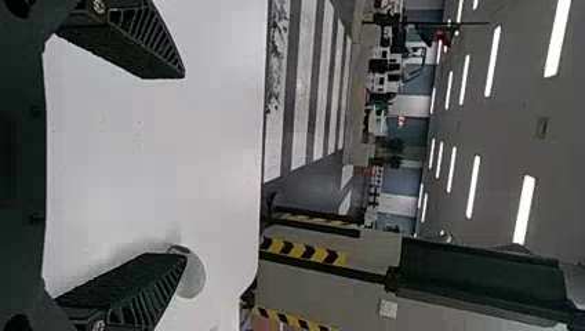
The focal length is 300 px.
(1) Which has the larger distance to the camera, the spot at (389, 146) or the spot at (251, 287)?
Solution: the spot at (389, 146)
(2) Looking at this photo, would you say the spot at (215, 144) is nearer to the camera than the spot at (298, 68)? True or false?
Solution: true
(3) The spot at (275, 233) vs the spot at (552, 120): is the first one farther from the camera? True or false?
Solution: false
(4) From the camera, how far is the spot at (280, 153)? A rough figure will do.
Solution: around 10 feet
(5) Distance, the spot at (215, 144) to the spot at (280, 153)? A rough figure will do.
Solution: around 8 feet
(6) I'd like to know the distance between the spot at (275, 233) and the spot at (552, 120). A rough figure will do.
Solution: around 11 feet
